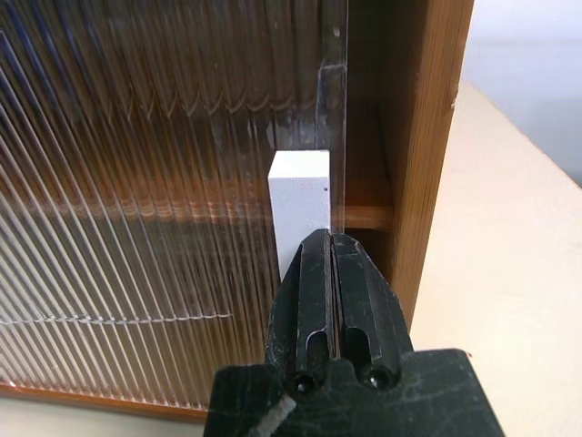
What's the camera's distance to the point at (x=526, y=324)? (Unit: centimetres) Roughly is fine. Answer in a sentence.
Along the camera's viewing axis, the point at (x=526, y=324) is 25cm out.

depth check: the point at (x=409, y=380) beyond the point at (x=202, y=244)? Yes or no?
No

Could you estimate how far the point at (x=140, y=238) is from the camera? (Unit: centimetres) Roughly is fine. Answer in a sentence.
The point at (x=140, y=238) is at a depth of 13cm.

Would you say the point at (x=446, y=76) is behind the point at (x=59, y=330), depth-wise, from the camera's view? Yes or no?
No

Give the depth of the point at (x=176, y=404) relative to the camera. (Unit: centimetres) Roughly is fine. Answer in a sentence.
The depth at the point at (x=176, y=404) is 19cm.

